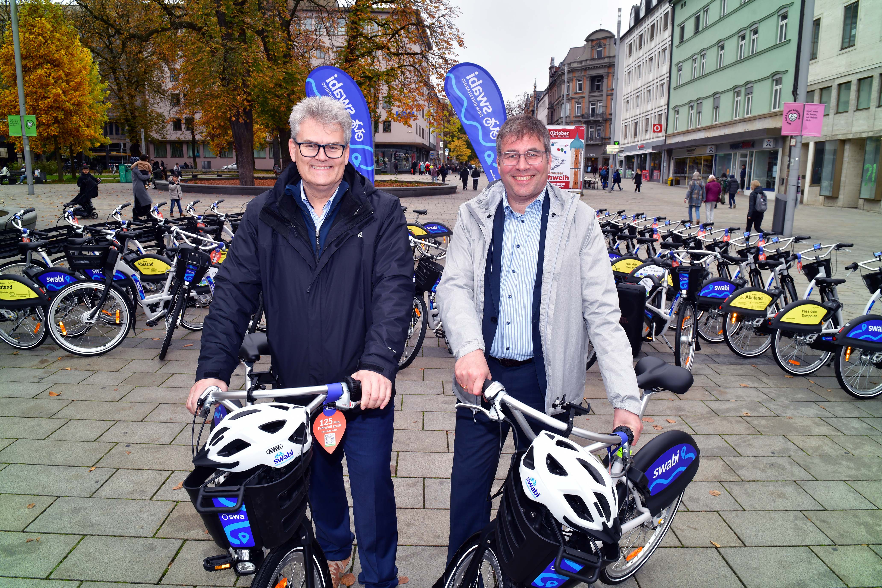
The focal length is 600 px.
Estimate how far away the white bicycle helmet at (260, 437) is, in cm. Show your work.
Edges: (194, 459), (312, 446)
Physical size ≈ 33.5 cm
Apparent size = √((312 − 194)² + (459 − 446)²) = 119 px
Distance = focal length × physical size ÷ apparent size = 600 × 33.5 ÷ 119 = 168.9 cm
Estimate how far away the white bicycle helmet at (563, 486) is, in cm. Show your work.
Edges: (521, 459), (619, 530)
Physical size ≈ 32.9 cm
Apparent size = √((619 − 521)² + (530 − 459)²) = 121 px
Distance = focal length × physical size ÷ apparent size = 600 × 32.9 ÷ 121 = 163.1 cm
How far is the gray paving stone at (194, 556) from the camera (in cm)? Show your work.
Edges: (165, 575), (236, 577)
Physical size ≈ 34.1 cm
Apparent size = √((236 − 165)² + (577 − 575)²) = 71 px
Distance = focal length × physical size ÷ apparent size = 600 × 34.1 ÷ 71 = 288.2 cm
